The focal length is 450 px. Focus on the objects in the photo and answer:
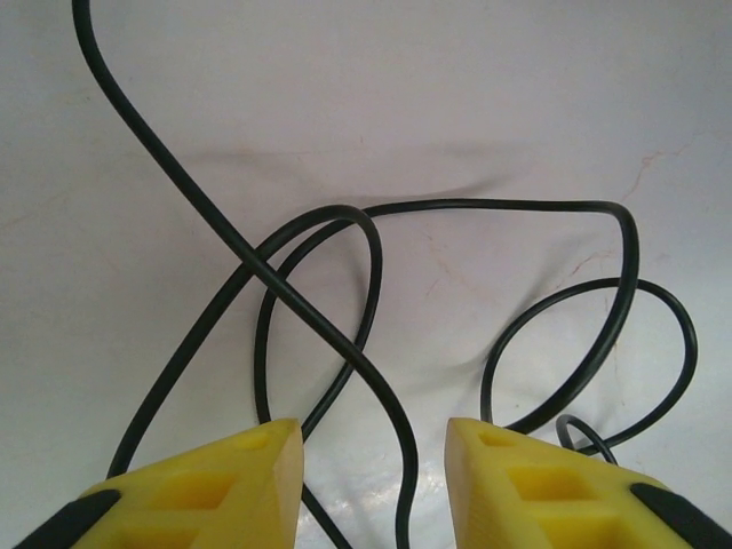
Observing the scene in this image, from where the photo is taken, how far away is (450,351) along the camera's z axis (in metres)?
0.144

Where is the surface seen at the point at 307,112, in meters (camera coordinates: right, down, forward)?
(-0.017, -0.046, 0.129)

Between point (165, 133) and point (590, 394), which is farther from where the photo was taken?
point (590, 394)

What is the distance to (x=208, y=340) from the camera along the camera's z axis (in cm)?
11.7

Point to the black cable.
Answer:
[502,204]

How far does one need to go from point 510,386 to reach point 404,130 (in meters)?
0.092

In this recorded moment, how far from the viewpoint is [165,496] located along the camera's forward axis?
0.066 metres

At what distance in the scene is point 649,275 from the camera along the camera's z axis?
181 millimetres

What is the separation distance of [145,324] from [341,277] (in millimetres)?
53

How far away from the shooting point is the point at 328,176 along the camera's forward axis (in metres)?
0.131

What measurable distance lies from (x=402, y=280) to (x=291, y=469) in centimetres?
6.9

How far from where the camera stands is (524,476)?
2.80 inches

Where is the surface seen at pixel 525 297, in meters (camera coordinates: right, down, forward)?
(0.055, 0.008, 0.156)

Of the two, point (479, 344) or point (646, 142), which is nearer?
point (479, 344)

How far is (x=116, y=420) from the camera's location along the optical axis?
0.108m

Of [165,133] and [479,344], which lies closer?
[165,133]

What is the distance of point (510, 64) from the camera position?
158 mm
